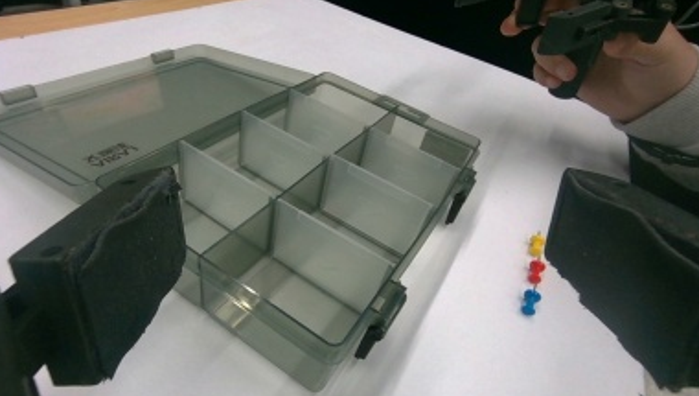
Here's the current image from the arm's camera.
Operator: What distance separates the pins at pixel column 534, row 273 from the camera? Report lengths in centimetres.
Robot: Maybe 24.1cm.
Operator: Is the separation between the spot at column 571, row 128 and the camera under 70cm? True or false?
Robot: true
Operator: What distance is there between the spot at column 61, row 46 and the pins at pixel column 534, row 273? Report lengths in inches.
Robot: 16.2in or so.
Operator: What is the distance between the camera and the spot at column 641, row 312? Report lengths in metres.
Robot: The spot at column 641, row 312 sits about 0.068m away.
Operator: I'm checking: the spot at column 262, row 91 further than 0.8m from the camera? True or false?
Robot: false
